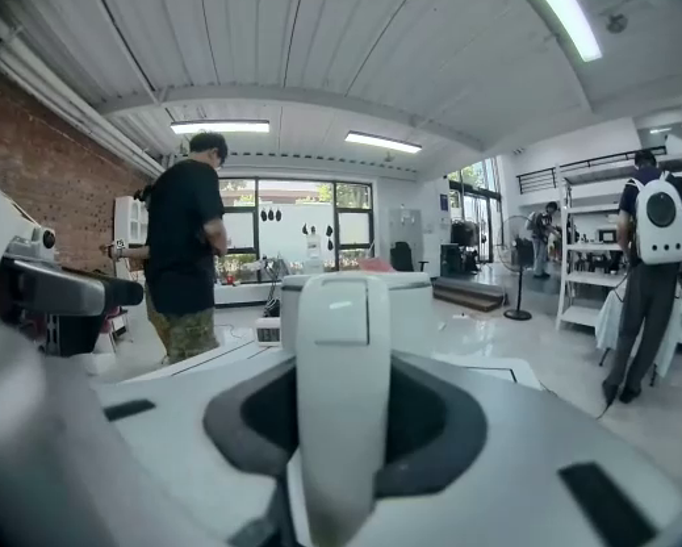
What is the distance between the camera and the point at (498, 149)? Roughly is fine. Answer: 236 centimeters
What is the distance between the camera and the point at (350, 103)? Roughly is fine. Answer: 188 centimeters
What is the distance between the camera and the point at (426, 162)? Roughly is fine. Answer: 372 centimeters
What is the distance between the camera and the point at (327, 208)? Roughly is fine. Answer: 419 centimeters
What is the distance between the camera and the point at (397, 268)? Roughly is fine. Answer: 375 centimeters
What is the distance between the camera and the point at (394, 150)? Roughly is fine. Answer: 323 centimeters
